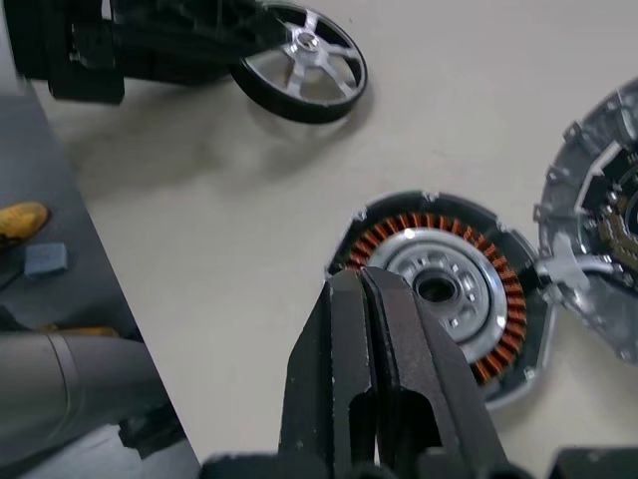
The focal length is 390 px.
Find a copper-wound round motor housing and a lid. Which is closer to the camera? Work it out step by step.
Copper-wound round motor housing: pixel (462, 261), depth ≈ 16.7 cm
Lid: pixel (585, 214), depth ≈ 14.5 cm
Comparison: 14.5 < 16.7
Answer: lid
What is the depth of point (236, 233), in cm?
20.0
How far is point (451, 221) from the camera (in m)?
0.179
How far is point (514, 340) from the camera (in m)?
0.154
